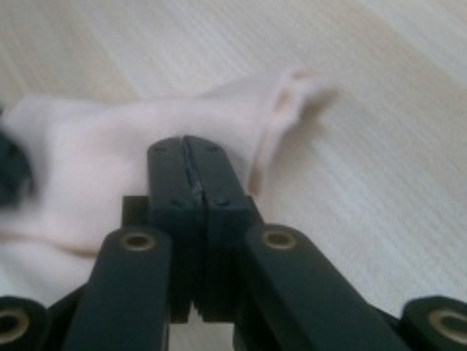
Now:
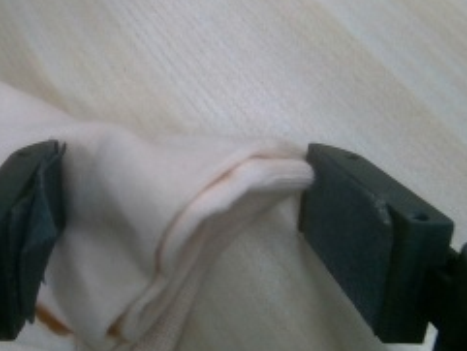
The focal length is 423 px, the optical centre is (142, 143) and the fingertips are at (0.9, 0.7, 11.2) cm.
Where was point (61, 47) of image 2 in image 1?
[130, 45]
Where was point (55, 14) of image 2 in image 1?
[123, 18]
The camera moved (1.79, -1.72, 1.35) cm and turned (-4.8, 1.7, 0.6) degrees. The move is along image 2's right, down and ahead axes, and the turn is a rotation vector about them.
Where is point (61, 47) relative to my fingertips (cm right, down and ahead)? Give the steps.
Same point in image 1: (130, 45)
Lens distortion: small
Without the rotation = (130, 45) rotated by (4.8, -1.7, -0.6) degrees = (116, 7)
Disparity in x = 116 - 61 = 55 px
Pixels from centre = 116 - 142 = -26 px
Depth = (focal length * move right - pixels from centre * move ahead) / disparity = (423 * 1.79 - (-26) * 1.35) / 55 = (757.17 - (-35.1)) / 55 = 792.27 / 55 = 14.4 cm
Right of the camera = (x - centre x) * depth / focal length = (61 - 142) * 14.4 / 423 = -2.8 cm
Down from the camera = (y - centre y) * depth / focal length = (47 - 143) * 14.4 / 423 = -3.3 cm
From the fingertips = (right, down, depth) - fingertips = (-2.8, -3.3, 14.4) - (0.9, 0.7, 11.2) = (-3.7, -4.0, 3.2) cm
Between the fingers? no
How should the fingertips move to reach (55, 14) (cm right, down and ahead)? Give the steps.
Same point in image 1: (123, 18)
Lens distortion: small
Without the rotation = (123, 18) rotated by (4.8, -1.7, -0.6) degrees = (108, -22)
Disparity in x = 108 - 55 = 53 px
Pixels from centre = 108 - 142 = -34 px
Depth = (focal length * move right - pixels from centre * move ahead) / disparity = (423 * 1.79 - (-34) * 1.35) / 53 = (757.17 - (-45.9)) / 53 = 803.07 / 53 = 15.2 cm
Right of the camera = (x - centre x) * depth / focal length = (55 - 142) * 15.2 / 423 = -3.1 cm
Down from the camera = (y - centre y) * depth / focal length = (14 - 143) * 15.2 / 423 = -4.6 cm
From the fingertips = (right, down, depth) - fingertips = (-3.1, -4.6, 15.2) - (0.9, 0.7, 11.2) = (-4.0, -5.3, 4.0) cm
Between the fingers? no
